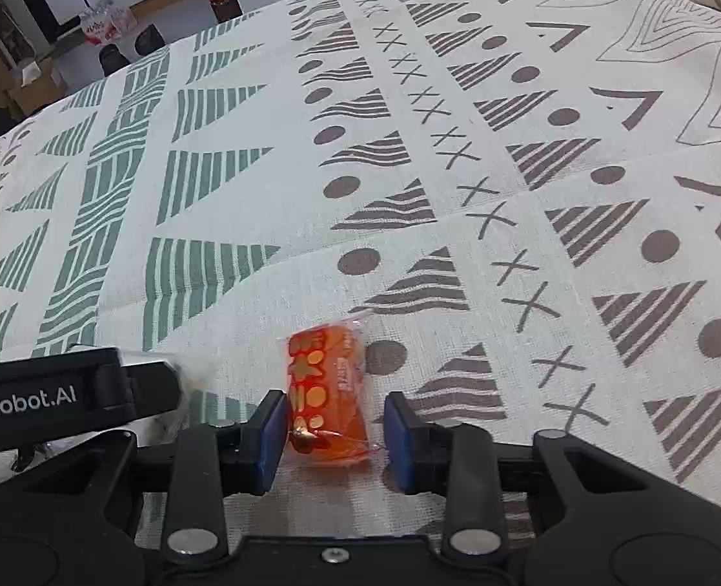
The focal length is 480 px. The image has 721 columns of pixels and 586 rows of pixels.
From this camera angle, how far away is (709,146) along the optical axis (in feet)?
0.616

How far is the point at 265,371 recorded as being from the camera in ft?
0.598

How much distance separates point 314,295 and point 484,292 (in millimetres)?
69

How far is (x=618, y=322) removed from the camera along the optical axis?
0.159 metres

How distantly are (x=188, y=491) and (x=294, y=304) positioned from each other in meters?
0.135

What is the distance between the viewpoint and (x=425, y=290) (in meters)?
0.190

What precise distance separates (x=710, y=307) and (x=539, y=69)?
174 millimetres

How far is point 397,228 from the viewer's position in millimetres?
212

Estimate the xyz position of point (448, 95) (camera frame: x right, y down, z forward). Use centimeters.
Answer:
(5.2, -11.4, 26.0)

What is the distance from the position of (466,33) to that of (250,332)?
25.2 centimetres

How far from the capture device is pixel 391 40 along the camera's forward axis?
313 millimetres

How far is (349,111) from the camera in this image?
0.892 ft

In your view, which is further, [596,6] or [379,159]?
[596,6]

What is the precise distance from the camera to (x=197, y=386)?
185 millimetres

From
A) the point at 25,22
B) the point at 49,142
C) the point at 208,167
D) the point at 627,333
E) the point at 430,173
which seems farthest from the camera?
the point at 25,22

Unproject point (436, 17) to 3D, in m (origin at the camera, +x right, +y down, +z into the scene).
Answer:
(0.059, -0.206, 0.316)

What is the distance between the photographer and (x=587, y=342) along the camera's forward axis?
0.520 feet

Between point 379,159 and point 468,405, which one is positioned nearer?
point 468,405

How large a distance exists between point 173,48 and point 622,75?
0.419 m

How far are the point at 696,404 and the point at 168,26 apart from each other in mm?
2307

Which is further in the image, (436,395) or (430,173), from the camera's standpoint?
(430,173)

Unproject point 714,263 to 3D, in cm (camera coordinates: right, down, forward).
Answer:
(14.4, -1.1, 15.6)

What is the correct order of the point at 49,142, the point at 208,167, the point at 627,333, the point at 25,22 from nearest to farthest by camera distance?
the point at 627,333 → the point at 208,167 → the point at 49,142 → the point at 25,22
